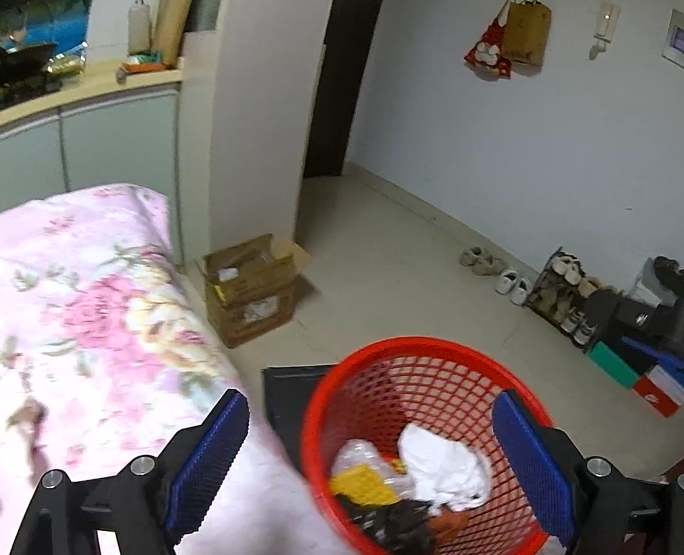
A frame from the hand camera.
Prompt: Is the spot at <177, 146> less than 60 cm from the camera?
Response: No

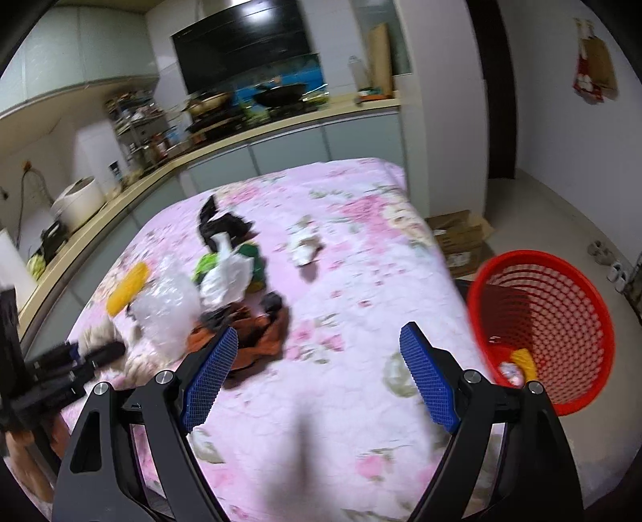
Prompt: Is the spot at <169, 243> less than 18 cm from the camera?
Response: No

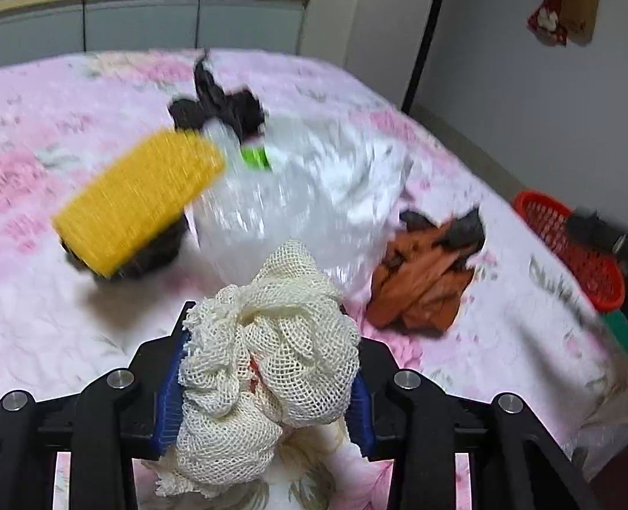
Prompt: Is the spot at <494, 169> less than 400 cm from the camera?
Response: Yes

